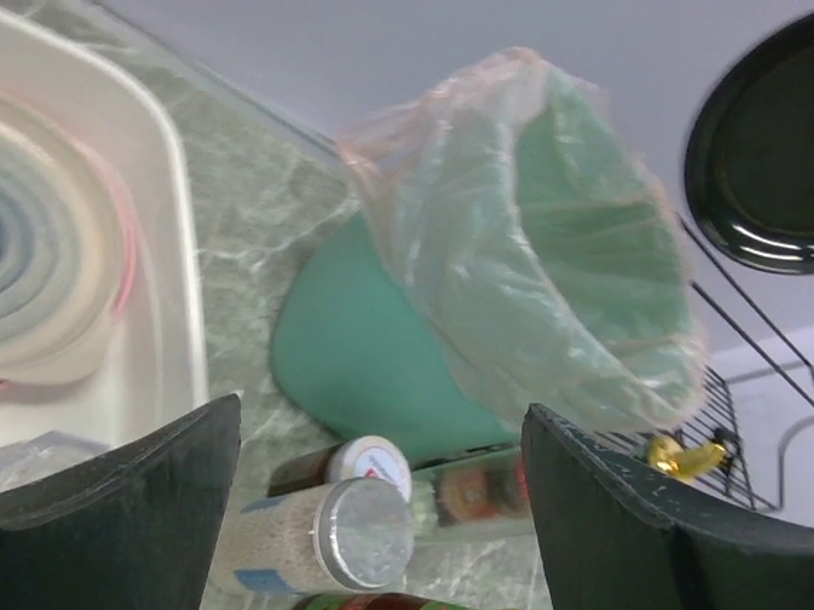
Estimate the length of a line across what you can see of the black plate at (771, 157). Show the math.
True size ≈ 13.5 cm
Edge pixels: (771, 36), (771, 271)
Apparent size = 271 − 36 = 235 px
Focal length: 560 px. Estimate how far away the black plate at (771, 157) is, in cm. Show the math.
Depth = focal length × true size / apparent size = 560 × 13.5 / 235 = 32.2 cm
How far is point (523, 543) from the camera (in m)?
0.61
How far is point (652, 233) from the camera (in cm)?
44.4
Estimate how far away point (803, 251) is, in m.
0.34
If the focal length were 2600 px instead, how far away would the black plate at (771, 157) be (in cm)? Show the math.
Depth = focal length × true size / apparent size = 2600 × 13.5 / 235 = 149.4 cm
